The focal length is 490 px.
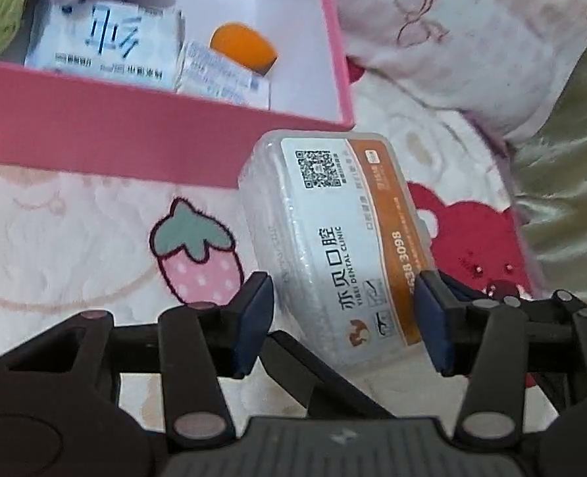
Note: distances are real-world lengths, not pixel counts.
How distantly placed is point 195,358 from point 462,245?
40.5 centimetres

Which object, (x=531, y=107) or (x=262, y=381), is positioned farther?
(x=531, y=107)

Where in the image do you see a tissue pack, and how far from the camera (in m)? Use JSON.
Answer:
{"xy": [106, 43], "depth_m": 0.305}

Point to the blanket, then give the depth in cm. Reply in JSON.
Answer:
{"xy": [40, 237], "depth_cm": 27.1}

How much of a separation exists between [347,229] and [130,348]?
0.09 meters

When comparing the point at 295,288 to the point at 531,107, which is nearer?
the point at 295,288

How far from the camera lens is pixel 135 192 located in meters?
0.31

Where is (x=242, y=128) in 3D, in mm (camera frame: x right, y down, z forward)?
(-29, -60, 266)

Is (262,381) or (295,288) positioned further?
(262,381)

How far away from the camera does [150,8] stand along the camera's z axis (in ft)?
1.08

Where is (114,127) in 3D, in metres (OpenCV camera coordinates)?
(-0.096, -0.056, 0.246)

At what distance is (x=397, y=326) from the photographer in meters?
0.15

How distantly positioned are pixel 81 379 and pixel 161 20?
32.7 cm

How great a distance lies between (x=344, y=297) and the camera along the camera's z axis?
0.15 meters

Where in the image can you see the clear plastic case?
(330, 224)

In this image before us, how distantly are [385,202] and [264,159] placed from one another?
0.04 meters

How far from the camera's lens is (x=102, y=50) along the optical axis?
30.3 cm

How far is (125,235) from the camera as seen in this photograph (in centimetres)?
30.1

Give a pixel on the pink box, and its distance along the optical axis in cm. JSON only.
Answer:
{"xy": [106, 131], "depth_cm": 25.0}

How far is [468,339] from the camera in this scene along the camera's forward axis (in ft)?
0.34

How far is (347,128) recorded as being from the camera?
0.930 ft
